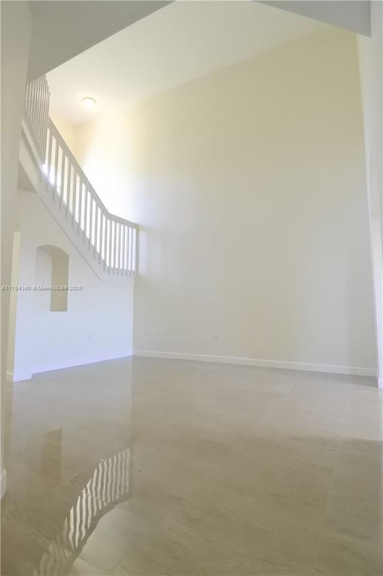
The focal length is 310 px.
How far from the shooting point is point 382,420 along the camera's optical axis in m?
2.42

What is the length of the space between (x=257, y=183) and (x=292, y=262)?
1425mm

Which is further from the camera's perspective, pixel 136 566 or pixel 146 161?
pixel 146 161

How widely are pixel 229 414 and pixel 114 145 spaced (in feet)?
20.1

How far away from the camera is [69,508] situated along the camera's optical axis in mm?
1303

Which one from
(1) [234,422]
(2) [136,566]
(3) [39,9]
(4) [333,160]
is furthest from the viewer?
(4) [333,160]

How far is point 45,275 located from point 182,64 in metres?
4.33

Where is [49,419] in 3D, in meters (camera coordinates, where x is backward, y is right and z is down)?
(-2.39, -1.08, 1.00)

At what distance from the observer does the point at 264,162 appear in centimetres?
508

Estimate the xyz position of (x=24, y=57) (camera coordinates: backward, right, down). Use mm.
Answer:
(-1522, -806, -1116)

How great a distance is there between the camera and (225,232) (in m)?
5.26

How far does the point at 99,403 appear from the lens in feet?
9.18

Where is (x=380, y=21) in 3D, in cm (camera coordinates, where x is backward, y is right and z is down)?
(-149, 90, -127)

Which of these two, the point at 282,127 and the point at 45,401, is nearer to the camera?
the point at 45,401

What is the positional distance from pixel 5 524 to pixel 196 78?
672 centimetres

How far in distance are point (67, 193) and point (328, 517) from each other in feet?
15.2

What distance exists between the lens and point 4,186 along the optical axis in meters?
1.36

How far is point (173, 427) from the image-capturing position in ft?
7.35

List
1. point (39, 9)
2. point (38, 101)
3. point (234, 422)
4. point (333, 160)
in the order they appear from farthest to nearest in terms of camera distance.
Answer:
point (333, 160), point (38, 101), point (234, 422), point (39, 9)

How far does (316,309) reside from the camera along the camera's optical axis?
4.54m

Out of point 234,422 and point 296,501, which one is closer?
point 296,501

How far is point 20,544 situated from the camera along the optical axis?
1.10m

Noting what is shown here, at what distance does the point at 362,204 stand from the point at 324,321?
5.57 feet
